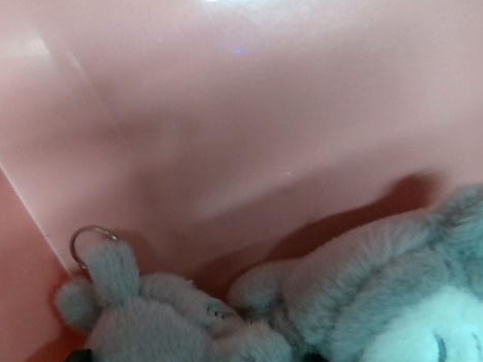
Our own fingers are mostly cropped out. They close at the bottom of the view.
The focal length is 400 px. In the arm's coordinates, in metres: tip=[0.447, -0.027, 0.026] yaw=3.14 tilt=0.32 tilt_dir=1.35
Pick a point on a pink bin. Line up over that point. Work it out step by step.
Pink bin: pixel (202, 86)
Spot straight below the gripper: (199, 359)
Error right in the picture ~ 0.002 m
Error up in the picture ~ 0.103 m
Picture right, in the arm's axes = (cos(yaw), sin(yaw)) = (cos(3.14), sin(3.14)) = (-1.000, 0.002)
Picture up, in the arm's axes = (-sin(yaw), cos(yaw)) = (-0.002, -1.000)
Move = error right * picture right + error up * picture up = 0.002 * (-1.000, 0.002) + 0.103 * (-0.002, -1.000) = (-0.002, -0.103) m
New position = tip + move = (0.447, -0.027) + (-0.002, -0.103) = (0.445, -0.130) m
Distance to move = sqrt((-0.002)**2 + (-0.103)**2) = 0.103 m
Lined up before moving (within 0.02 m)? 0.103 >= 0.02, so no
